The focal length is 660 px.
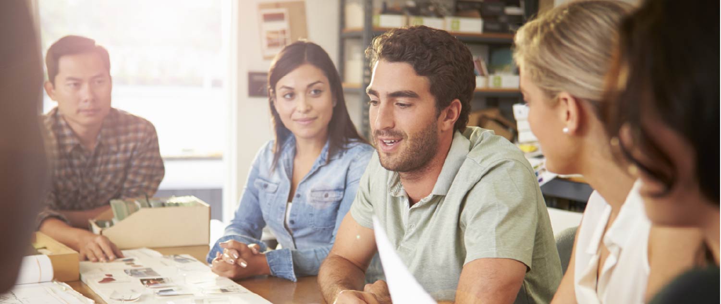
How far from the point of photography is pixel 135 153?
7.85 ft

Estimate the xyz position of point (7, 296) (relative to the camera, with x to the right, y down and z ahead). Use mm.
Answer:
(-723, 295, 1345)

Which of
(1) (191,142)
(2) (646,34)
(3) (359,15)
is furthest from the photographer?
(1) (191,142)

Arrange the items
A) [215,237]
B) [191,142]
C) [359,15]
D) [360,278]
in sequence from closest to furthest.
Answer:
[360,278], [215,237], [359,15], [191,142]

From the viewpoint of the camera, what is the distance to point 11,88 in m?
0.69

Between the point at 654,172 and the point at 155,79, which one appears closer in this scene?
the point at 654,172

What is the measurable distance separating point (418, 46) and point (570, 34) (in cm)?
50

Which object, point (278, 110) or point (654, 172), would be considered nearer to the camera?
point (654, 172)

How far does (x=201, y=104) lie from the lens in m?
5.07

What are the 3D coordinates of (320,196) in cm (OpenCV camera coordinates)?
(-12, 13, 197)

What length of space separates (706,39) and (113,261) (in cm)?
152

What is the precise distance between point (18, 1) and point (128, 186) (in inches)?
67.8

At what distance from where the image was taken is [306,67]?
6.66 feet

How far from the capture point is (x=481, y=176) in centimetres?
134

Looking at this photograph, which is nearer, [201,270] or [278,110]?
[201,270]

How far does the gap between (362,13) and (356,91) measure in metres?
0.46

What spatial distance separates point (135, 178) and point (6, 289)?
1658mm

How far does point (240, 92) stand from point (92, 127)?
1552mm

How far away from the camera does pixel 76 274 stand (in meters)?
1.52

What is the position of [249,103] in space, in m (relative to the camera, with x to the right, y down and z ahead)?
(-0.66, -0.29, 3.90)

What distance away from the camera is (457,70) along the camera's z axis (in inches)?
58.4

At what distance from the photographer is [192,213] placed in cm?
190

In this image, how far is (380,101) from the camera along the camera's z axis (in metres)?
1.48
